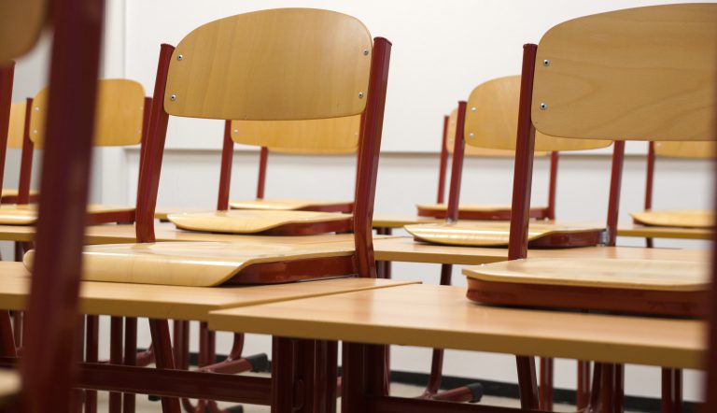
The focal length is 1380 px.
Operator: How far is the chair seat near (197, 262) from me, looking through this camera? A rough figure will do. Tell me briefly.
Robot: Estimated at 2.0 m.
